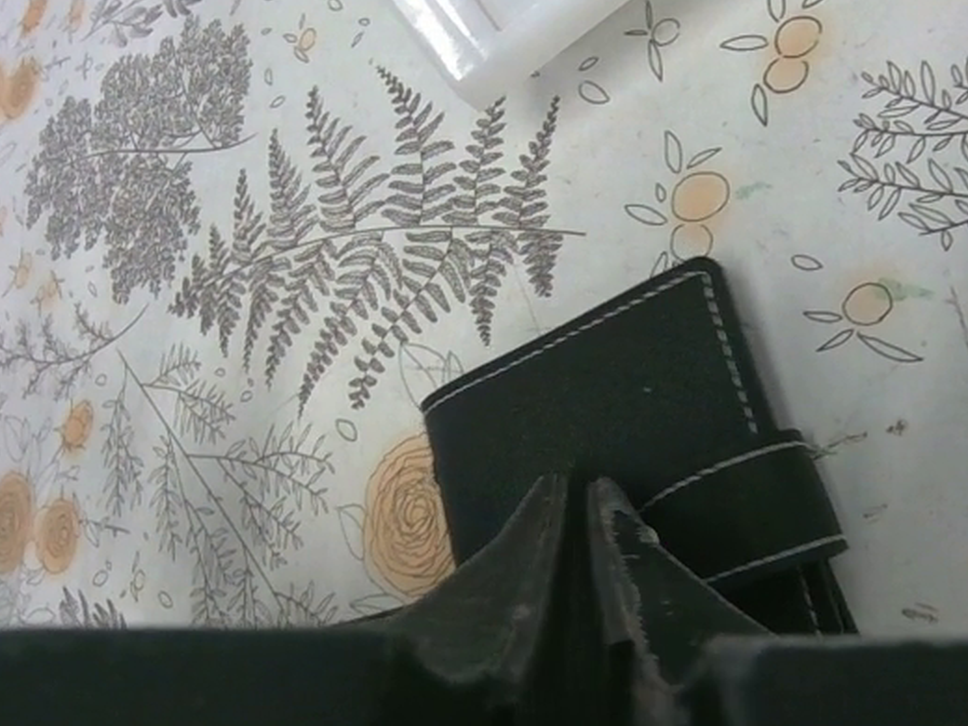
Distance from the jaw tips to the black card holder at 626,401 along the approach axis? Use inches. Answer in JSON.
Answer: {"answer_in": 0.6}
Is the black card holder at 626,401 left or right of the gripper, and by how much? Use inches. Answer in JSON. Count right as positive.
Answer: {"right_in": 0.4}
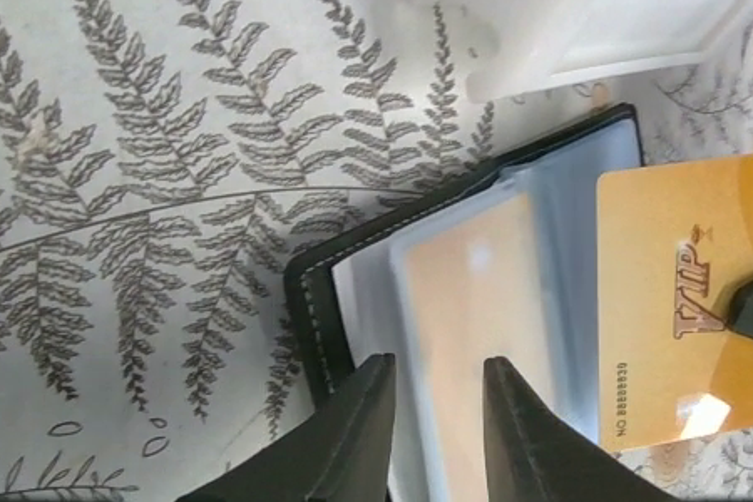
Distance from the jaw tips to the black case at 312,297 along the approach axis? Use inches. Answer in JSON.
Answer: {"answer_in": 0.3}
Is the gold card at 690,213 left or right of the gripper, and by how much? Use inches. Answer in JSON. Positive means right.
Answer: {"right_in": 2.6}
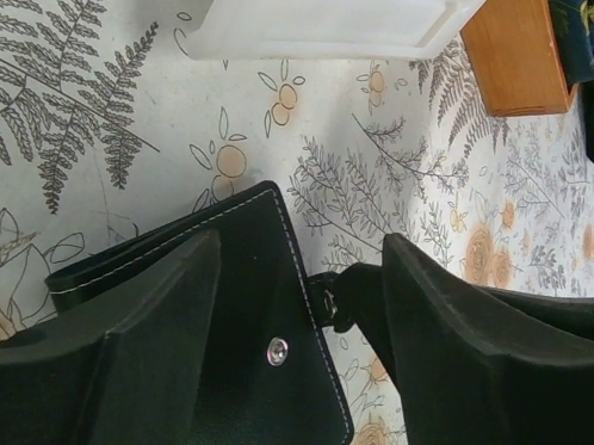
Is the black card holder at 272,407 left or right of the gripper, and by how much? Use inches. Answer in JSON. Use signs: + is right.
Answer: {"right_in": -0.4}
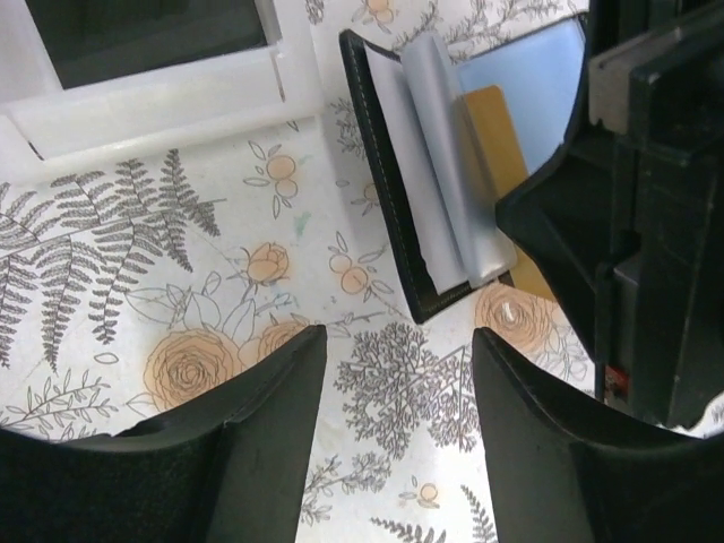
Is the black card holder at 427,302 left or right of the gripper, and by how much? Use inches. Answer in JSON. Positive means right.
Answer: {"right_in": 0.4}
